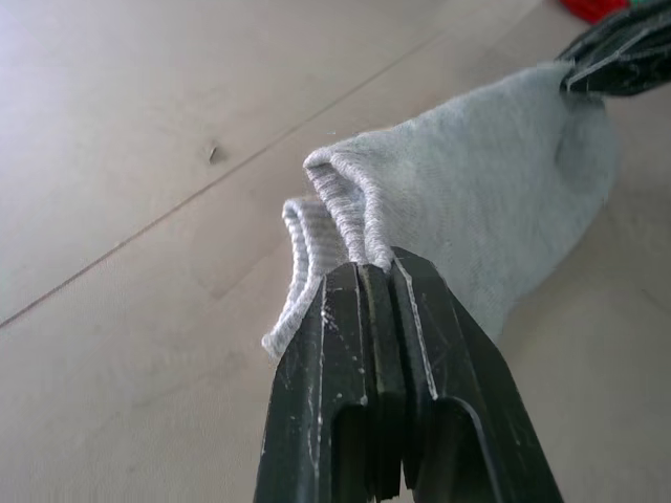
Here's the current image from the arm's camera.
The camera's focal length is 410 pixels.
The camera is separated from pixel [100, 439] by 13 centimeters.
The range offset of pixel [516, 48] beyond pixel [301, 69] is 5 centimeters.
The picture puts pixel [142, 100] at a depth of 23 centimeters.
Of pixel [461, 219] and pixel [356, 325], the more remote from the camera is pixel [461, 219].
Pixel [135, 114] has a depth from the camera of 22 centimeters.
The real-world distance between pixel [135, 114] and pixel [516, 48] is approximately 28 centimeters.
